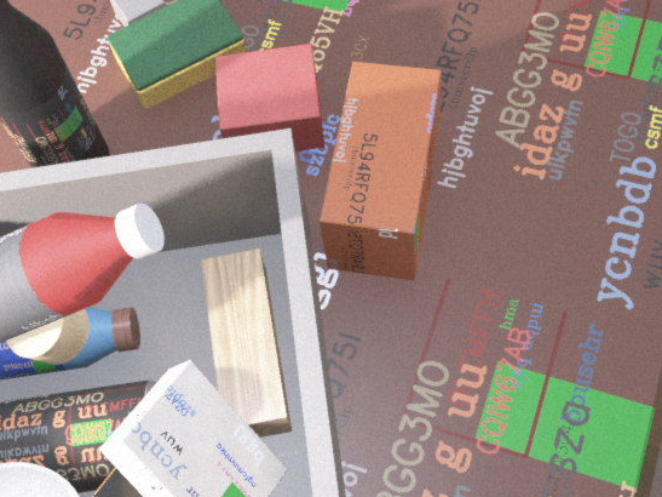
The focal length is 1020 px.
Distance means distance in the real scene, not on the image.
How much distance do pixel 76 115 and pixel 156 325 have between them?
162 millimetres

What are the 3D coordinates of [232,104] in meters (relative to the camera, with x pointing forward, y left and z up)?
(0.764, 0.074, 0.108)

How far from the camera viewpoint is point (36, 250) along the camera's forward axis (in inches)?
23.02

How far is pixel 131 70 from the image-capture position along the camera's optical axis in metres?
0.802

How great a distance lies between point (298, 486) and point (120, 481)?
0.403ft

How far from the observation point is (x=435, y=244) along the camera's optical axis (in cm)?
75.0

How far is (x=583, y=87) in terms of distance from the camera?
0.800 m

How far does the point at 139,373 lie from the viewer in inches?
28.32

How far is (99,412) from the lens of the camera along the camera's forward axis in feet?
2.099

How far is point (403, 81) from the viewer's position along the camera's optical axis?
0.723m

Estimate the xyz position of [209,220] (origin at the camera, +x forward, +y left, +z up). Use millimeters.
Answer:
(727, 87, 20)

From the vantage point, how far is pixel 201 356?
72.2 cm

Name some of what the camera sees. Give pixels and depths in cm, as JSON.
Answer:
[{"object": "sponge", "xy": [176, 46], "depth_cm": 81.0}, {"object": "block", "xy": [246, 341], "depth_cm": 68.8}, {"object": "box", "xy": [195, 461], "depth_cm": 58.1}]
